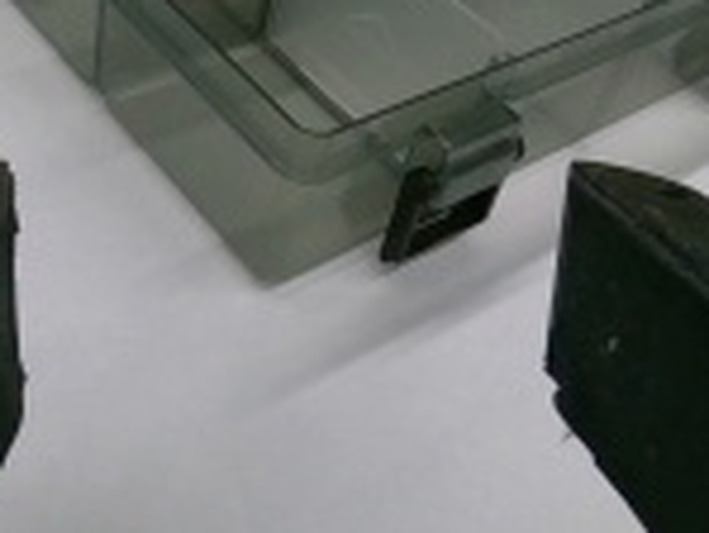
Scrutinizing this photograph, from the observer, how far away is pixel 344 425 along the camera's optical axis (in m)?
0.184

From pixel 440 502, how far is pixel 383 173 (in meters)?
0.058

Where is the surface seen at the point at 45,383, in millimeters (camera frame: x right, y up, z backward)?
(-54, -20, -174)

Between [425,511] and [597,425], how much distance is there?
8.1 centimetres

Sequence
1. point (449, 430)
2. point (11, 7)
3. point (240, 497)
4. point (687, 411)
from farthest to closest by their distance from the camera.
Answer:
1. point (11, 7)
2. point (449, 430)
3. point (240, 497)
4. point (687, 411)

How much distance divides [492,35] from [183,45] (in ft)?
0.188

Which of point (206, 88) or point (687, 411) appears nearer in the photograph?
point (687, 411)

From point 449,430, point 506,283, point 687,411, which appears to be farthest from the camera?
point 506,283

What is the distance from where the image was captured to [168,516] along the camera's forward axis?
16.4cm

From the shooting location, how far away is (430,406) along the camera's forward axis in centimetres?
19.1

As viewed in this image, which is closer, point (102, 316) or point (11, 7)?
point (102, 316)

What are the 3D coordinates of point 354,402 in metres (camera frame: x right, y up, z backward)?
(-0.001, -0.024, -0.188)

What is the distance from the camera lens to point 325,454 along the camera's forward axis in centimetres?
17.9

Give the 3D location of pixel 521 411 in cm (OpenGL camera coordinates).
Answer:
(3.0, -2.7, -19.6)

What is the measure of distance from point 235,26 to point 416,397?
10.2 cm

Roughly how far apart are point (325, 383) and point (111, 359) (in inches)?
1.53

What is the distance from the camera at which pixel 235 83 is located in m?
0.175

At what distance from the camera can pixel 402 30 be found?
8.34 inches

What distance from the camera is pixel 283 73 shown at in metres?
0.243

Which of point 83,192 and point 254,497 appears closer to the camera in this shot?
point 254,497

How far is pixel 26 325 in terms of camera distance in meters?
0.181

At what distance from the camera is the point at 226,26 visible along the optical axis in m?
0.238

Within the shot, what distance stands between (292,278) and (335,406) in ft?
0.097
